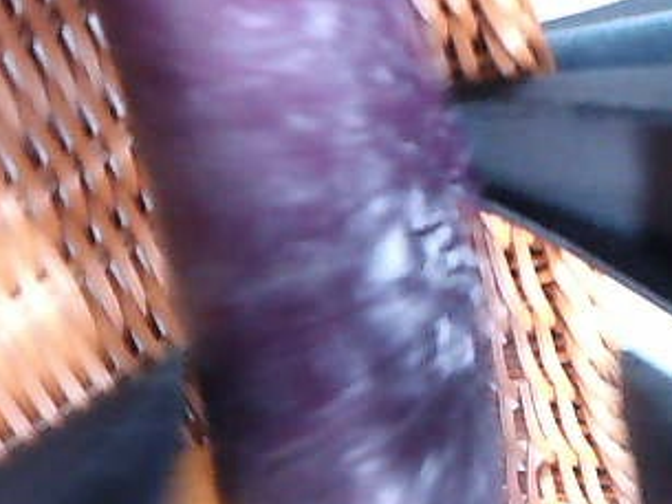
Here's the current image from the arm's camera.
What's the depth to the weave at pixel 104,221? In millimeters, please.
199 mm
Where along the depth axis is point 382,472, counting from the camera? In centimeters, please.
11.2 cm
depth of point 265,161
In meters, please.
0.112 m
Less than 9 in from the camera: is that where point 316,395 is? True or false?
True
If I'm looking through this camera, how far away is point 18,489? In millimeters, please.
87 mm
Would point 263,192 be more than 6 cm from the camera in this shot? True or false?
True
